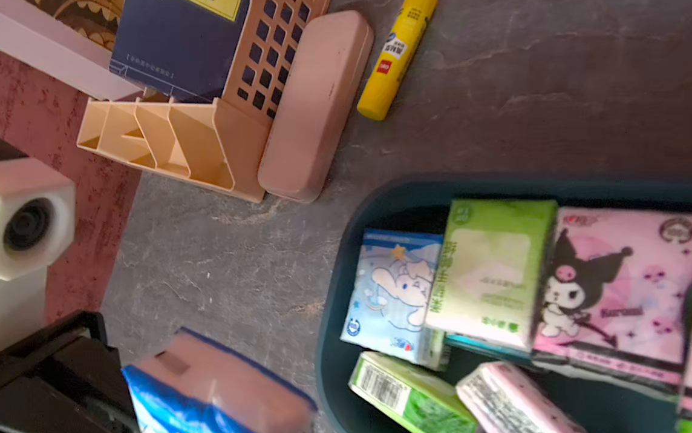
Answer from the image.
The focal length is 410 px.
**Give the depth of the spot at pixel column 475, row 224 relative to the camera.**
0.255m

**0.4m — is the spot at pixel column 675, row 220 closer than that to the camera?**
Yes

